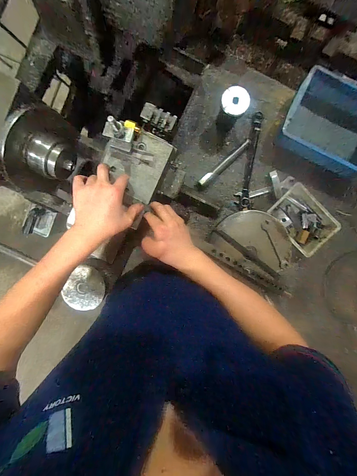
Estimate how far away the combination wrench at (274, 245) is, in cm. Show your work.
Edges: (265, 219), (287, 267)
True size across the line of sight ≈ 11.6 cm
Size in pixels = √((287 − 265)² + (267 − 219)²) = 53 px
Focal length ≈ 210 px
Depth = focal length × true size / size in pixels = 210 × 11.6 / 53 = 46.0 cm
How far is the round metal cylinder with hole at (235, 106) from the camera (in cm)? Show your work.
Edges: (238, 85), (226, 132)
True size across the line of sight ≈ 12.2 cm
Size in pixels = √((238 − 226)² + (132 − 85)²) = 49 px
Depth = focal length × true size / size in pixels = 210 × 12.2 / 49 = 52.3 cm
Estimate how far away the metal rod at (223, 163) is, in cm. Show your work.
Edges: (197, 186), (249, 140)
True size across the line of sight ≈ 19.4 cm
Size in pixels = √((249 − 197)² + (186 − 140)²) = 69 px
Depth = focal length × true size / size in pixels = 210 × 19.4 / 69 = 59.0 cm
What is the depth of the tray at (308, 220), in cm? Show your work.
Edges: (280, 197), (325, 243)
True size across the line of sight ≈ 17.8 cm
Size in pixels = √((325 − 280)² + (243 − 197)²) = 64 px
Depth = focal length × true size / size in pixels = 210 × 17.8 / 64 = 58.4 cm
